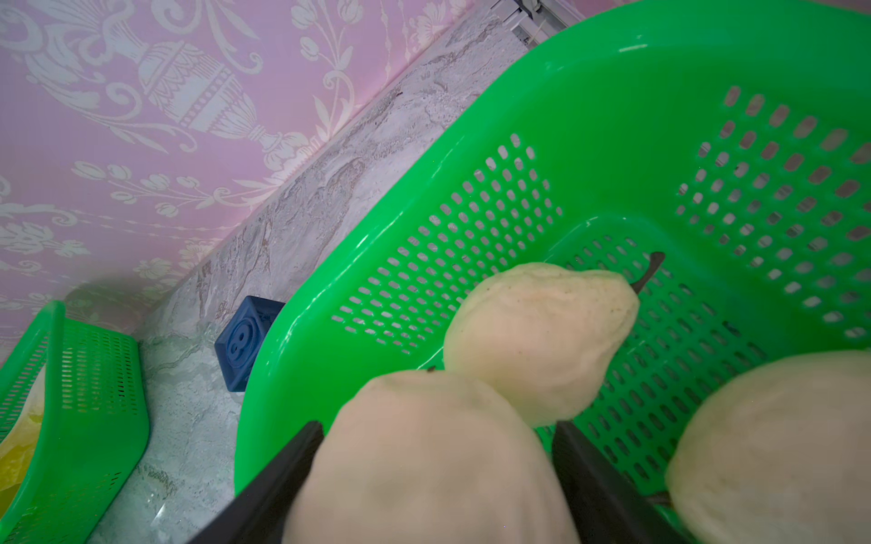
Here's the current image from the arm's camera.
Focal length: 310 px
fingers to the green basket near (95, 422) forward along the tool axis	16 cm
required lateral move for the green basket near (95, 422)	Left
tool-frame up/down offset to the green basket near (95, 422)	Down by 20 cm
